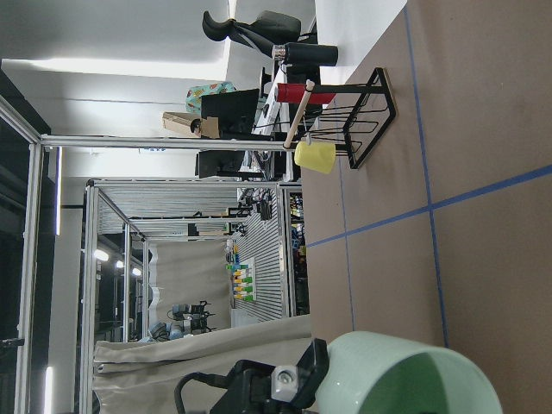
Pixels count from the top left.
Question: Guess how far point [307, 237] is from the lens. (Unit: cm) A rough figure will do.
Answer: 146 cm

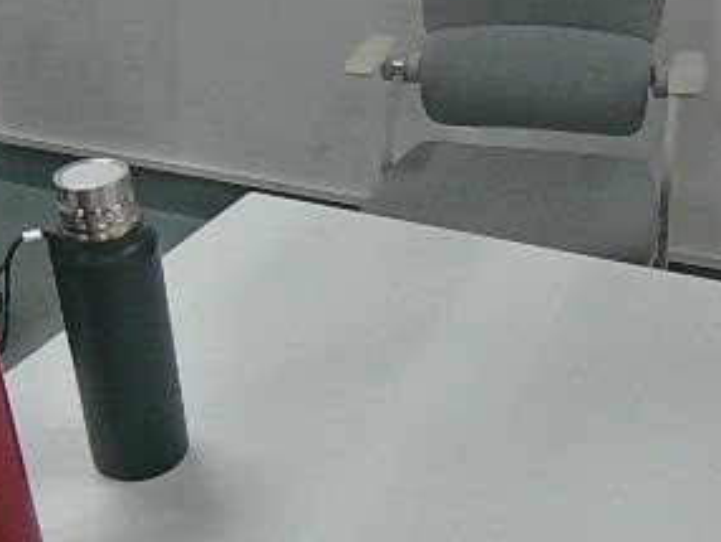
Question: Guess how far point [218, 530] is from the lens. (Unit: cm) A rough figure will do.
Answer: 80 cm

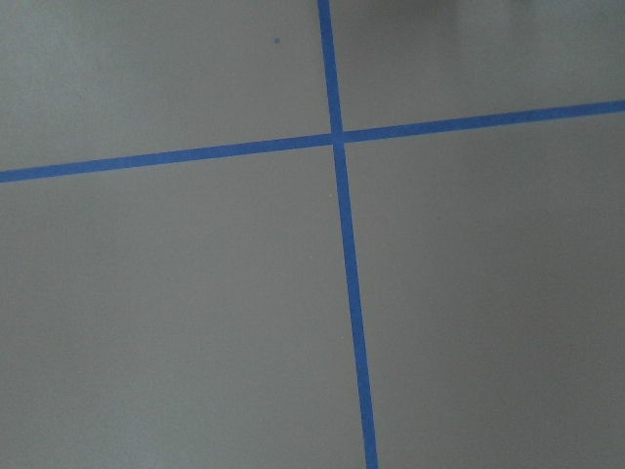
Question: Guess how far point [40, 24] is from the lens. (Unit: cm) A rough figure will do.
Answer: 41 cm

